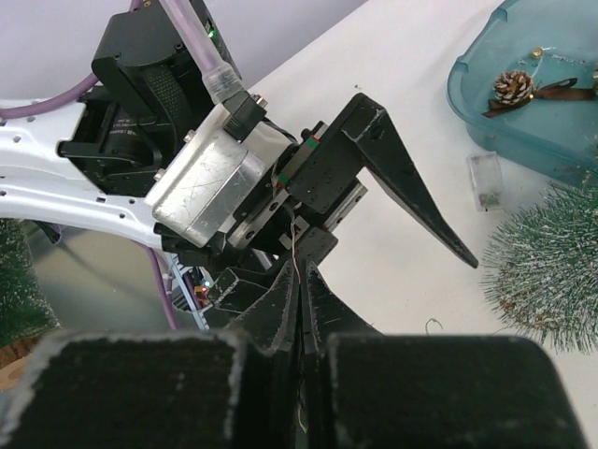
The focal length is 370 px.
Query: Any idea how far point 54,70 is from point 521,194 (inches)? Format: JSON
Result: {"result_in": 26.2}
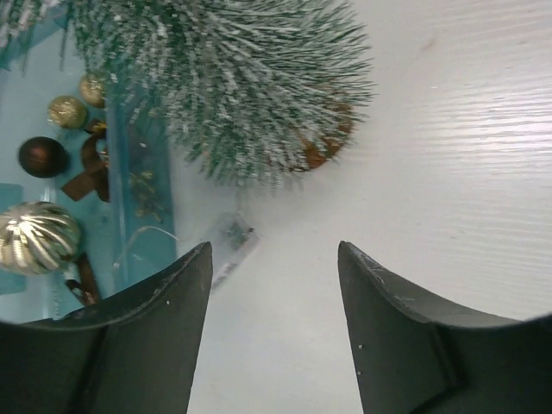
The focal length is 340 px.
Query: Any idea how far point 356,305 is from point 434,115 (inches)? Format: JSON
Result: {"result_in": 6.8}
